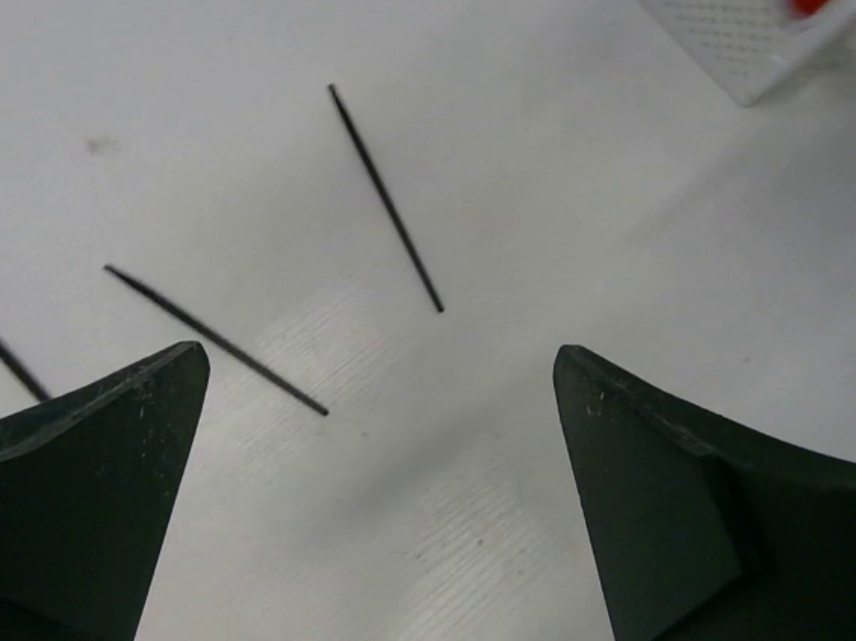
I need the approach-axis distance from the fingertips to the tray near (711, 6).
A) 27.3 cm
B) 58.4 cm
A
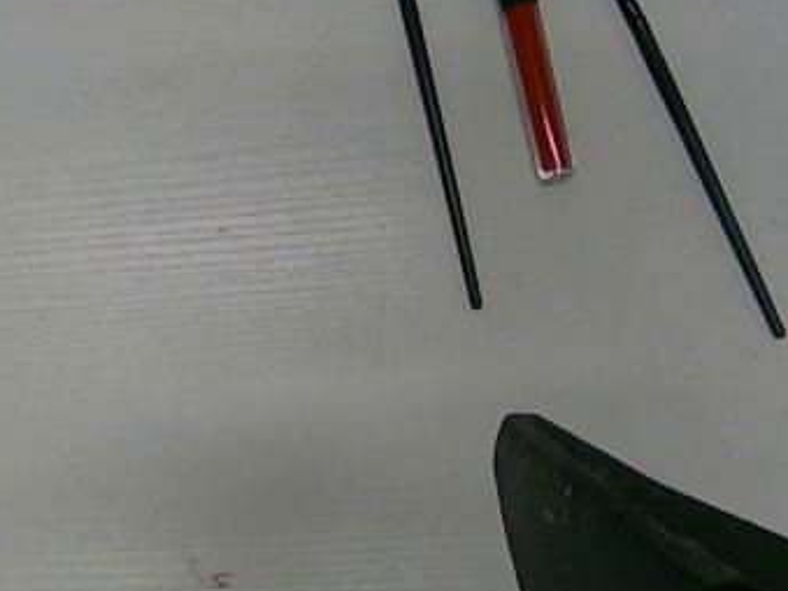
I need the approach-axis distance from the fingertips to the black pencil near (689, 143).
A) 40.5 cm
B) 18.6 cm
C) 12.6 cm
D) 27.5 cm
B
